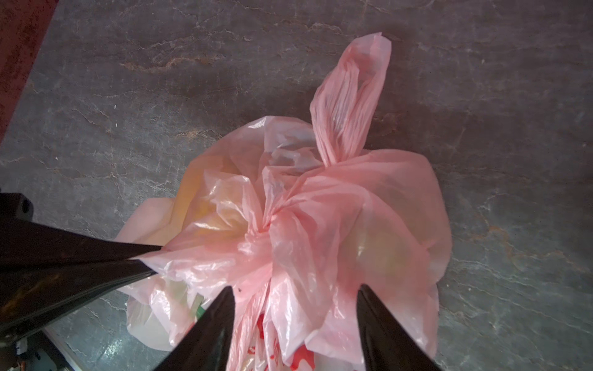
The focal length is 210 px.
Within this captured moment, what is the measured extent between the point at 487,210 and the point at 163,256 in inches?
10.72

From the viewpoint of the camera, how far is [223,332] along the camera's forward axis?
0.079m

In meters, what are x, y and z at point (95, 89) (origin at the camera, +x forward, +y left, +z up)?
(0.346, 0.330, 0.142)

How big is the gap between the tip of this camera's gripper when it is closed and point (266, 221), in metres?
0.038

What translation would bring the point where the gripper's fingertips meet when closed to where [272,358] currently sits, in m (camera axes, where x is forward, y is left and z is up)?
(0.019, 0.010, -0.041)

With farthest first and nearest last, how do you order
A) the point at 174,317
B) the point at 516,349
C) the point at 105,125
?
the point at 105,125 → the point at 516,349 → the point at 174,317

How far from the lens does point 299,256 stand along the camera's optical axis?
0.315ft

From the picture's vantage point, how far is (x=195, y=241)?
115 millimetres

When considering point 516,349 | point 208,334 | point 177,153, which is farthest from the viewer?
point 177,153

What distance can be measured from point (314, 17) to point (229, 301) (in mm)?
299

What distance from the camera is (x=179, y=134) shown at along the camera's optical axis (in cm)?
29.7

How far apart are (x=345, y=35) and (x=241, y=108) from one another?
6.01 inches

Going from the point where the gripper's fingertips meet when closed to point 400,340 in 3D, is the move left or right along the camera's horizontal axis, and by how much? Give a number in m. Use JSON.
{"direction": "right", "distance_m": 0.034}

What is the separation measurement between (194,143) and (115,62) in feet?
0.685

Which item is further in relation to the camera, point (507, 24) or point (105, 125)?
point (105, 125)

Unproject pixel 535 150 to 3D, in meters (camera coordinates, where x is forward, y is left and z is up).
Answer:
(0.194, -0.228, 0.026)

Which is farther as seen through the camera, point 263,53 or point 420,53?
point 263,53

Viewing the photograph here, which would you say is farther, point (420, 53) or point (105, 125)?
point (105, 125)

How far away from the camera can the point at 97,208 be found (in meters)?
0.324

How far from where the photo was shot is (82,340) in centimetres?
30.9

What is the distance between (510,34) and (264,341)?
1.095 ft

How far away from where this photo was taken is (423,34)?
0.743ft

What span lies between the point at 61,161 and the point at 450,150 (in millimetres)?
574

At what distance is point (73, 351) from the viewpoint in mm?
310

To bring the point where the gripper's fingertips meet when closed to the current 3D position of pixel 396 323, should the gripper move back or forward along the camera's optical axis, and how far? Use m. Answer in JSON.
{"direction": "back", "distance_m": 0.025}

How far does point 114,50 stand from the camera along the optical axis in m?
0.342

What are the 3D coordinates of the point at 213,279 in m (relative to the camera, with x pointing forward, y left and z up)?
(0.107, 0.041, -0.048)
